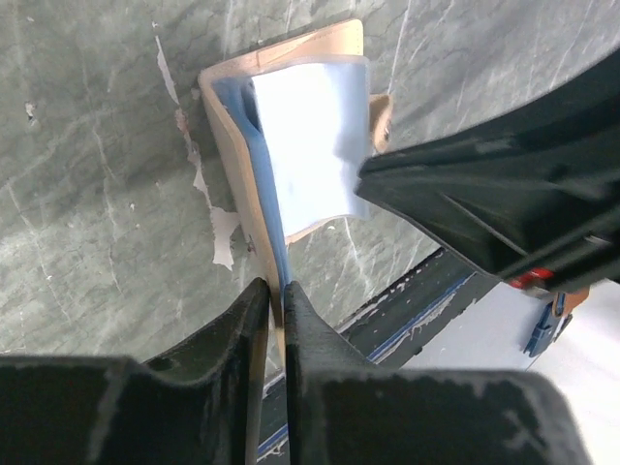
| distance from camera to pixel (402, 332) | 0.382 meters |
| pixel (263, 108) → pixel (154, 107) length | 0.045 meters |
| camera depth of pixel (263, 108) | 0.180 meters |
| pixel (580, 136) distance to camera | 0.165 meters |
| pixel (586, 163) distance from lens | 0.149 meters |
| pixel (316, 49) vs pixel (154, 107) farther | pixel (316, 49) |
| pixel (485, 179) depth from viewpoint | 0.170 meters |
